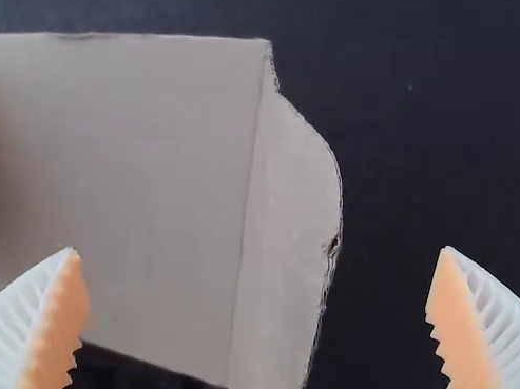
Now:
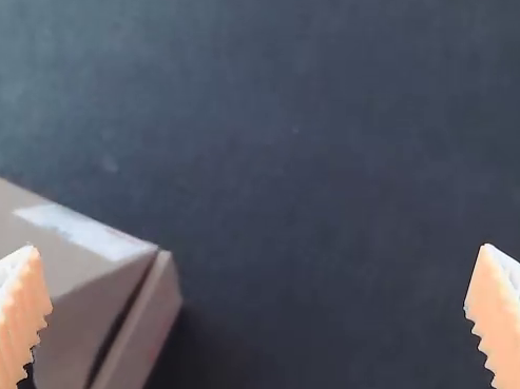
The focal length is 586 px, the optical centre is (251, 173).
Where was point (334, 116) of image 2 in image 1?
[460, 52]
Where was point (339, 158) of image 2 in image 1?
[478, 119]
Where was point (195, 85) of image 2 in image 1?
hidden
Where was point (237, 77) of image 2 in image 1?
[314, 18]
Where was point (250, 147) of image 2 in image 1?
[353, 126]
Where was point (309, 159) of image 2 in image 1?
[438, 130]
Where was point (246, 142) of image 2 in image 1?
[346, 121]
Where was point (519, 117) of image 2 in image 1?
out of view
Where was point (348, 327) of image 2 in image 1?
hidden
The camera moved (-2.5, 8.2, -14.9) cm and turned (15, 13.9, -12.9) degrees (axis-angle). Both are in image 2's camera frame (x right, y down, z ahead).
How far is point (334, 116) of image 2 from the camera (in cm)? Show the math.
Match in image 1: (460, 52)
Lens distortion: too large to triangulate
Depth by eye ≈ 48.3 cm
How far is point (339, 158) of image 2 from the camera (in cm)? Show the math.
Match in image 1: (478, 119)
Lens distortion: too large to triangulate
Depth by eye ≈ 46.0 cm
